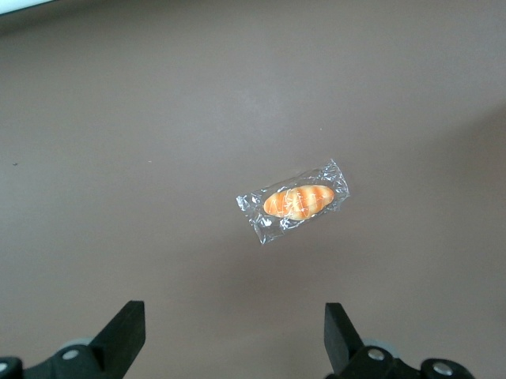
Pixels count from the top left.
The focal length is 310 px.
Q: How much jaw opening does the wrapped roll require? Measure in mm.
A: About 64 millimetres.
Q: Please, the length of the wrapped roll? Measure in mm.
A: About 137 millimetres.
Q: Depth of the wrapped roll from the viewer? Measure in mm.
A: About 584 millimetres.
